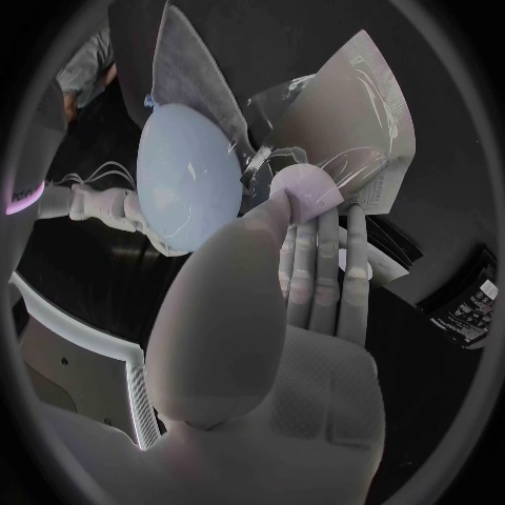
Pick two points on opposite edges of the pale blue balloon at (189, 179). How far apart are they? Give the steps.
Physical size: about 17.3 cm
Opposite edges: (189, 108), (189, 250)
Apparent size = 250 - 108 = 142 px
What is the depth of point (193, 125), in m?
0.151
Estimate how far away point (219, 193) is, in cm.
18.4
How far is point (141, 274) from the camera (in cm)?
117.9
